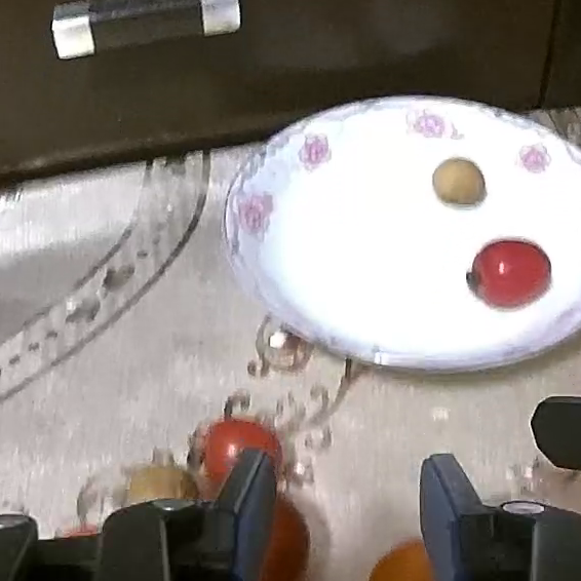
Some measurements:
Find the true width of the red tomato at <510, 271>. (Unit: cm) Round it.
3cm
Nearer to camera: the flowered white plate at <340, 230>, or the red tomato at <510, 271>?
the red tomato
What is the direct line distance between the flowered white plate at <340, 230> and the red tomato at <510, 271>? (Unit: cm) Round it.
9cm
